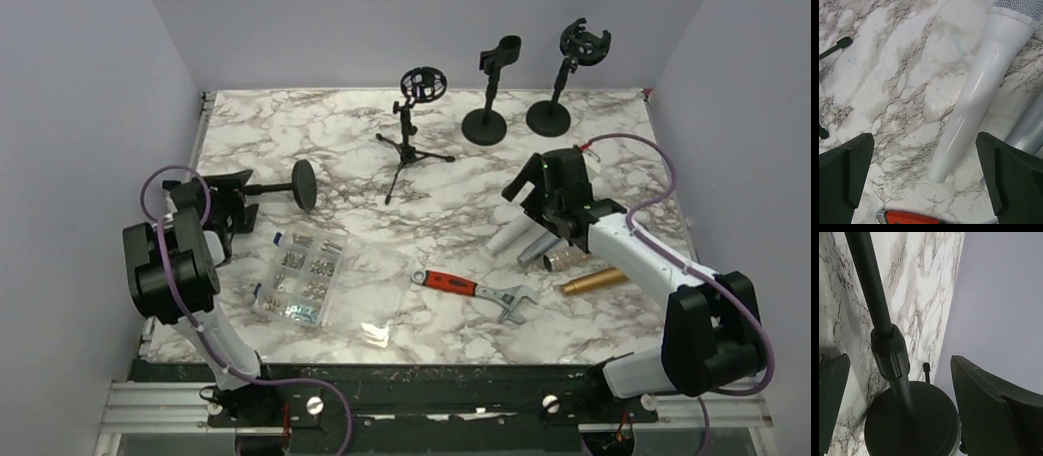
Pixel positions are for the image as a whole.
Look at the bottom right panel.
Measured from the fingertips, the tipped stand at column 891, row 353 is 0.019 meters away.
